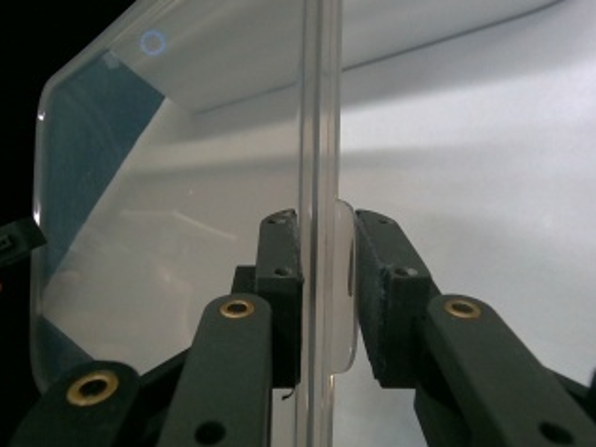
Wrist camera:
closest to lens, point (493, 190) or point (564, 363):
Point (564, 363).
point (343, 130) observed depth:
19.6 centimeters.
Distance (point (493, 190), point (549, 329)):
4.8 centimeters.
